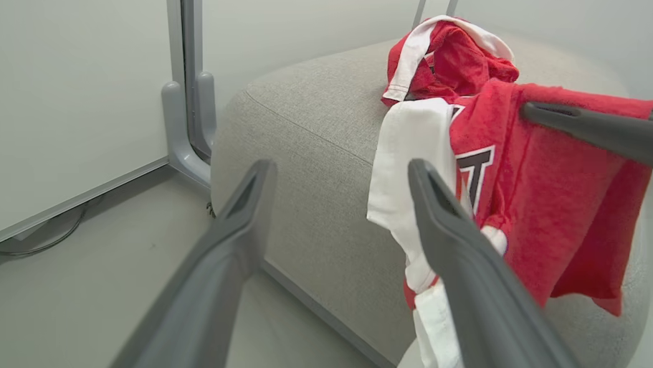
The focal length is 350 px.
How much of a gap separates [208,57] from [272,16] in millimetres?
187

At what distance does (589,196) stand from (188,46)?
70.0cm

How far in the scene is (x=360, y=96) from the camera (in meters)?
0.453

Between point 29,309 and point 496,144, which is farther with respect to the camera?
point 29,309

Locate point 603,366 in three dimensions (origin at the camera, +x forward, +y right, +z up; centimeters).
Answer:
(29.6, 24.0, -16.0)

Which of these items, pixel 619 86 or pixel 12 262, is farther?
pixel 619 86

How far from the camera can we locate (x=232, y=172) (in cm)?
49.9

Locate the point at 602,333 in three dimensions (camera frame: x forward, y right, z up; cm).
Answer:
(28.8, 23.4, -12.8)

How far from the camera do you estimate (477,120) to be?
197 millimetres

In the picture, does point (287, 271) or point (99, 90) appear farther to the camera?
point (99, 90)

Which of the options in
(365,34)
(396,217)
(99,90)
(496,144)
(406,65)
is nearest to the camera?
(496,144)

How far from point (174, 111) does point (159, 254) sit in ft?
0.888

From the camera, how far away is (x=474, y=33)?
1.300 ft

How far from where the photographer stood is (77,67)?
1.713 feet

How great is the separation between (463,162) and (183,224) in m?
0.642

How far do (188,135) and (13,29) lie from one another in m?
0.348

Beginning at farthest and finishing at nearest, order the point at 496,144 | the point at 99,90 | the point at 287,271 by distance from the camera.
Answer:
the point at 99,90 > the point at 287,271 > the point at 496,144

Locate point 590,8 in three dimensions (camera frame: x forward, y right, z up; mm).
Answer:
(985, 839, 553)

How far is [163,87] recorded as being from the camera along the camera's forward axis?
65.7cm

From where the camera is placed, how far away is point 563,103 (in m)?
0.179

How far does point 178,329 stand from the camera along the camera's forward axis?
63 millimetres

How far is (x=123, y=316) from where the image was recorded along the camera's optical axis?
1.864ft

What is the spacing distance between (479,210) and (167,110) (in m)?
0.647
